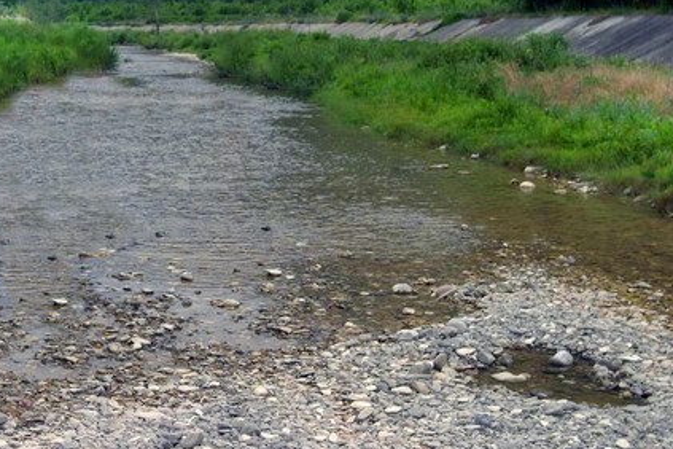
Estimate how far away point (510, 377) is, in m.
8.648
